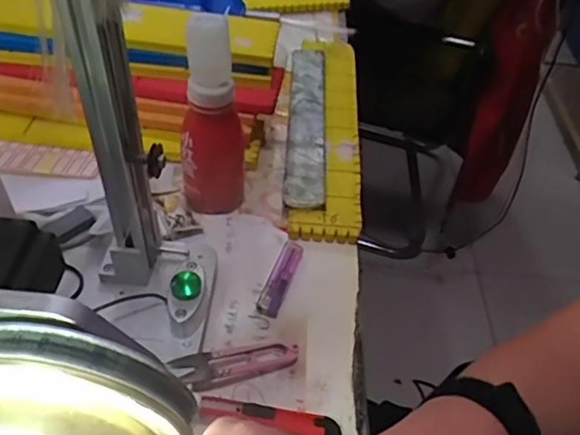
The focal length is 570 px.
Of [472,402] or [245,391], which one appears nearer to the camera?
[472,402]

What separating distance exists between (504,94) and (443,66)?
144 millimetres

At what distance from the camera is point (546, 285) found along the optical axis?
1.52 m

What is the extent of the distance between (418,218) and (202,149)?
93.0cm

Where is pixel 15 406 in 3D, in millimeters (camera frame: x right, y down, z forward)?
(-104, 72, 216)

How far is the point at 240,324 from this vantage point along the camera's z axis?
1.561ft

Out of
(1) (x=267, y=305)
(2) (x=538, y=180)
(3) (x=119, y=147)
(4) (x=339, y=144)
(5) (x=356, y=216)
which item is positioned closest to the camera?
(3) (x=119, y=147)

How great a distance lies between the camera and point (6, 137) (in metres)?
0.61

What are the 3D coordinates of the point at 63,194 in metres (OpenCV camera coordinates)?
(-0.222, -0.023, 0.560)

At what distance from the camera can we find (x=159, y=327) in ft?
1.45

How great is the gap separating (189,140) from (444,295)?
1.08 meters

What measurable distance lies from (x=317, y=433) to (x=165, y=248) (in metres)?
0.20

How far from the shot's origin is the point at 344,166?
1.979 ft

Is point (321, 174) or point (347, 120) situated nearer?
point (321, 174)

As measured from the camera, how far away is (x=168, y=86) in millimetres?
596

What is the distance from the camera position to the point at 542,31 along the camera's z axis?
0.91 metres

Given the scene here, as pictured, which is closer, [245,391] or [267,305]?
[245,391]

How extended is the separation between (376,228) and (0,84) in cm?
95.4

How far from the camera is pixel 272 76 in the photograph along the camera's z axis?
0.62 m

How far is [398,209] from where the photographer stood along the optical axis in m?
1.37

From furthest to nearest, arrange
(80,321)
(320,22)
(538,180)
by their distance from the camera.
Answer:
(538,180) > (320,22) > (80,321)

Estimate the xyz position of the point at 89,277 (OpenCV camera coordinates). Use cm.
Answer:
(-17.0, 5.0, 48.3)

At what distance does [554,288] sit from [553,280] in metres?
0.04
